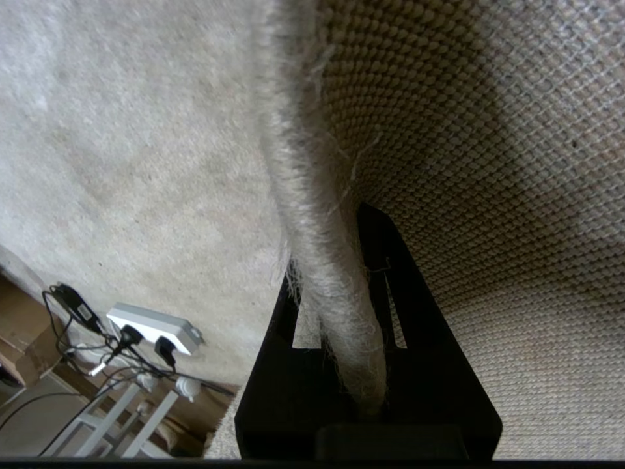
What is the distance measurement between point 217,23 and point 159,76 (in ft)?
0.256

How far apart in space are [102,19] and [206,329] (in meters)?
0.434

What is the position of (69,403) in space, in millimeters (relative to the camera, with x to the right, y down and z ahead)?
(-769, 533, 1299)

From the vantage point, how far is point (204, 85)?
29.9 centimetres

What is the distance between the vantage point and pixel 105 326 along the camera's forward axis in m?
0.842

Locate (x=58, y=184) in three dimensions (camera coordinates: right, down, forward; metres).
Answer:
(-0.317, -0.061, 0.519)

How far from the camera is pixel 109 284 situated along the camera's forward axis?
2.253 ft

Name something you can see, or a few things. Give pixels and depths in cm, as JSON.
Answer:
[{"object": "white power strip", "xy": [155, 324], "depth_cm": 64.3}]

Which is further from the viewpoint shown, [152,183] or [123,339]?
[123,339]

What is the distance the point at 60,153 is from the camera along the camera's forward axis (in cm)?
46.1

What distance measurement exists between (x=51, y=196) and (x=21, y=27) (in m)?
0.263

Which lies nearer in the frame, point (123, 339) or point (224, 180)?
point (224, 180)

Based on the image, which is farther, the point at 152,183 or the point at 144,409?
the point at 144,409

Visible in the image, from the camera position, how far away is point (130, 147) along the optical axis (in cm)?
39.4

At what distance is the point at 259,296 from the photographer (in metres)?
0.475

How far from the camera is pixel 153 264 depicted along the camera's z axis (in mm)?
551

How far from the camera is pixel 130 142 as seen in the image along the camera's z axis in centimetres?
38.9

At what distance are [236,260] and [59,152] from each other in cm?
23.1
